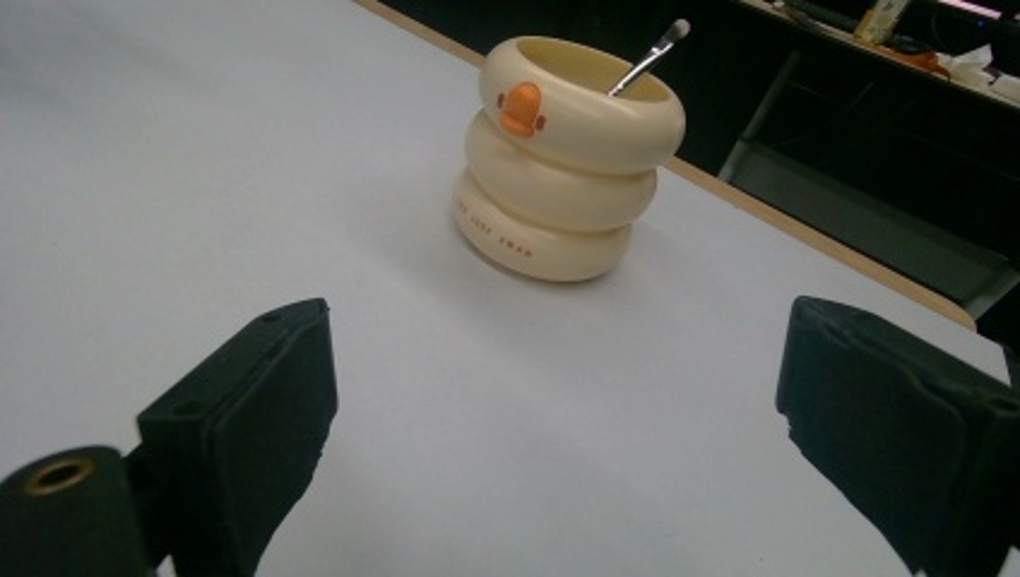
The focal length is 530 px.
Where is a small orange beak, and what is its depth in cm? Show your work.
Position in the image: (523, 121)
Edge pixels: (517, 86), (525, 136)
Size in pixels = sqrt((525 - 517)^2 + (136 - 86)^2) = 51 px
True size ≈ 2.1 cm
Distance = focal length * true size / size in pixels = 530 * 2.1 / 51 = 21.8 cm
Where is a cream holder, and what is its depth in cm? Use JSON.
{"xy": [568, 147], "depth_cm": 22.5}
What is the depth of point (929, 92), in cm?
95.0
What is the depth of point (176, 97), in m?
0.325
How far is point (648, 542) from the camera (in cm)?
17.9
